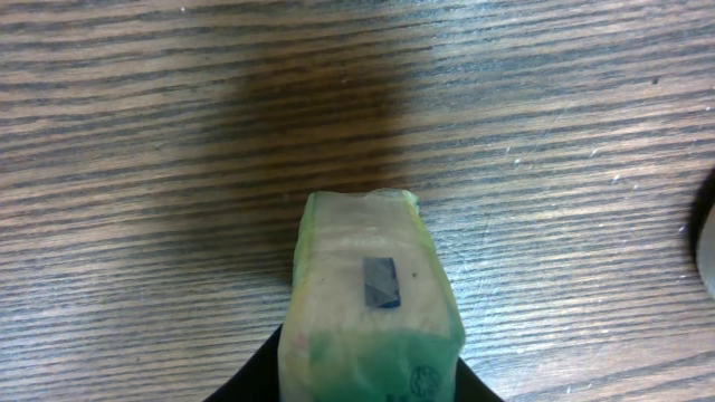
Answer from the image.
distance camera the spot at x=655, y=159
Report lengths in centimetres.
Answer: 9.1cm
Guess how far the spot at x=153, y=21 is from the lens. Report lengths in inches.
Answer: 3.0in
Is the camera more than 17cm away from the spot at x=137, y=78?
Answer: no
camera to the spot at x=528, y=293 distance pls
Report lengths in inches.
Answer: 4.2in
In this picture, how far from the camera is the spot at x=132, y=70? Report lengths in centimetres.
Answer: 8.1cm
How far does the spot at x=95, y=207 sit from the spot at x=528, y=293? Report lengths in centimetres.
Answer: 12.2cm
